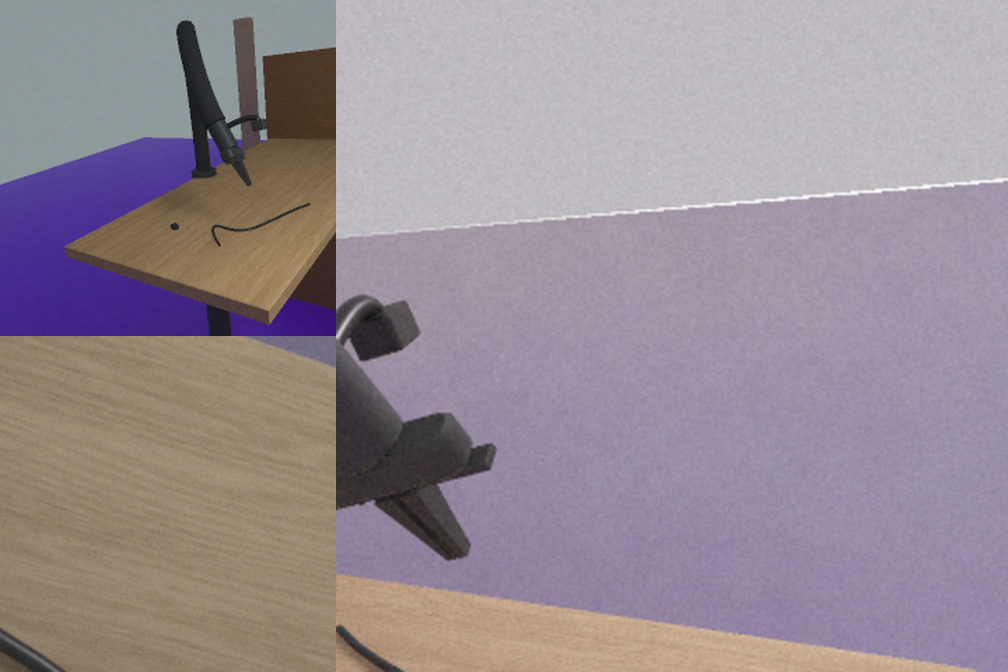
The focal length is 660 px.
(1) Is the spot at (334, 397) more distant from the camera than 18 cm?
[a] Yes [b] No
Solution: a
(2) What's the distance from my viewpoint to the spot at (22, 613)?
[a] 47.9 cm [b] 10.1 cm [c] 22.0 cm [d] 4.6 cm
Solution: c
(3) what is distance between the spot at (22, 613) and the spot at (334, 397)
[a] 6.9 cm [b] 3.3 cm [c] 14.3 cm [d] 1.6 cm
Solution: c
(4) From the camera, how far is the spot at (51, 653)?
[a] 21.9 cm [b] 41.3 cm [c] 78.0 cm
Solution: a
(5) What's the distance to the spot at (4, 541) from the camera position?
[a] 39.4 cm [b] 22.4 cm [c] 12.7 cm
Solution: b
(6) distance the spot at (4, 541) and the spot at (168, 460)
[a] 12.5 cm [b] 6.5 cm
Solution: b
